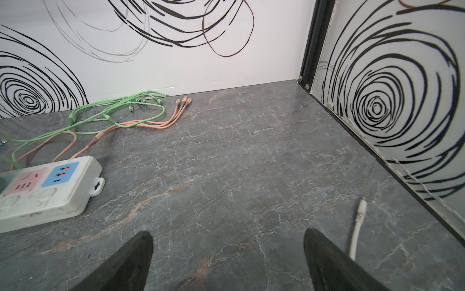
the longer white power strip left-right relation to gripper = left
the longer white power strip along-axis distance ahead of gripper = 9.1 cm
